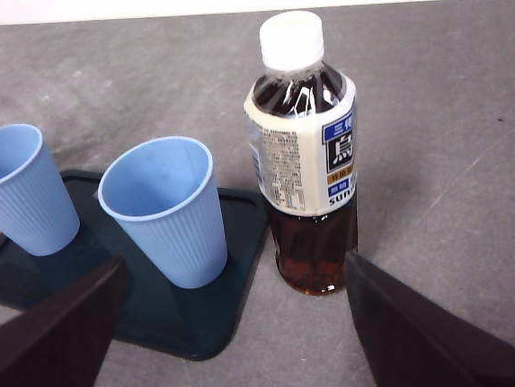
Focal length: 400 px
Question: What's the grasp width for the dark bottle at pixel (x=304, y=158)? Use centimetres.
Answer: 5.7 centimetres

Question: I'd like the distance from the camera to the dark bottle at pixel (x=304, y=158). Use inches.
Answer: 8.4 inches

